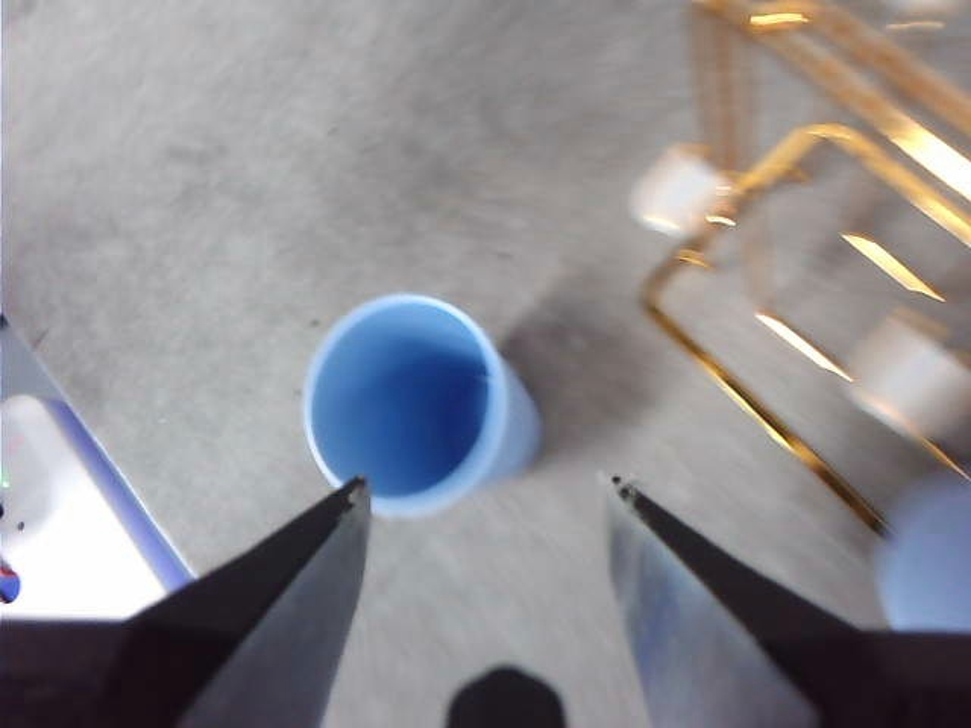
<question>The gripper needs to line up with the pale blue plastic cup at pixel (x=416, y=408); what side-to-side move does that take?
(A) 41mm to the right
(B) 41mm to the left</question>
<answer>(B) 41mm to the left</answer>
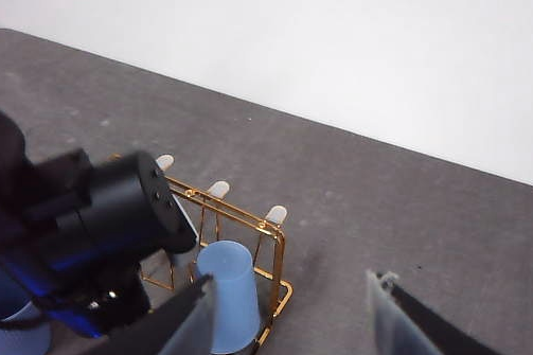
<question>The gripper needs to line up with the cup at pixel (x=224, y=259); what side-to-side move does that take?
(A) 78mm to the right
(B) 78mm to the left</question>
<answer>(B) 78mm to the left</answer>
